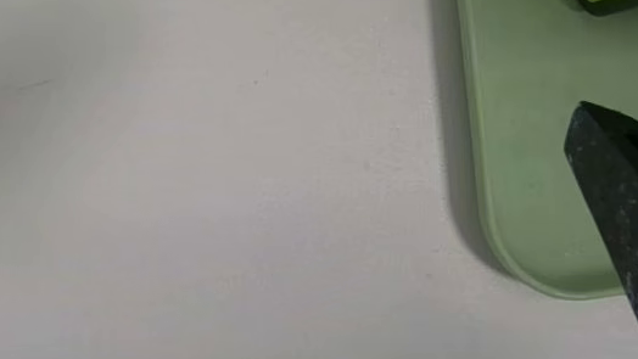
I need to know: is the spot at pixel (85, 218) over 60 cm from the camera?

nope

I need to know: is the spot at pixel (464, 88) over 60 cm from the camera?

nope

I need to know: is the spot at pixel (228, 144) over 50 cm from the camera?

nope

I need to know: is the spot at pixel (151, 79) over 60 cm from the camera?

nope

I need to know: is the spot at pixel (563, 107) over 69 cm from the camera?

nope

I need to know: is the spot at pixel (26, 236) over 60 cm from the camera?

nope

